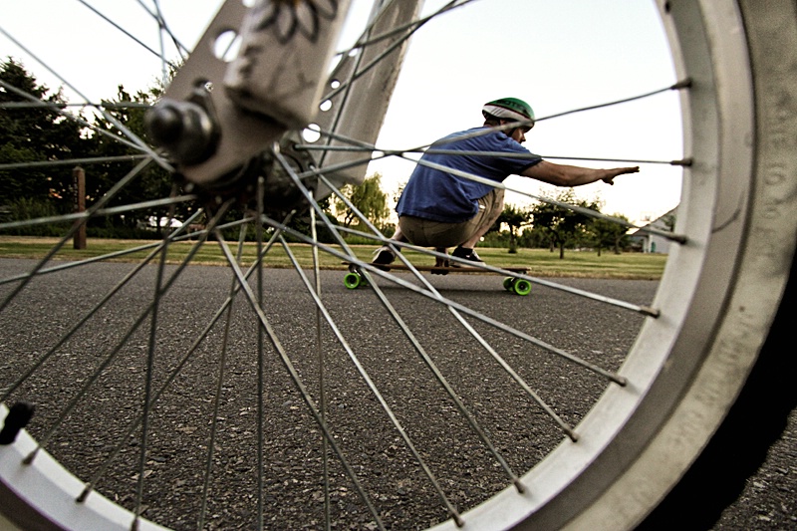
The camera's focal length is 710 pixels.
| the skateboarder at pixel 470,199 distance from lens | 3.97 m |
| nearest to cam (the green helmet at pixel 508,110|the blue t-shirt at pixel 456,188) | The green helmet |
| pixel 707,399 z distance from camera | 1.62 m |
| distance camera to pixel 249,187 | 1.76 m |
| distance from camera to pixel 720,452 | 1.64 m |
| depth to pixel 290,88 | 1.59 m |
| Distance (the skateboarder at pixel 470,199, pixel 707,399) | 2.46 m |
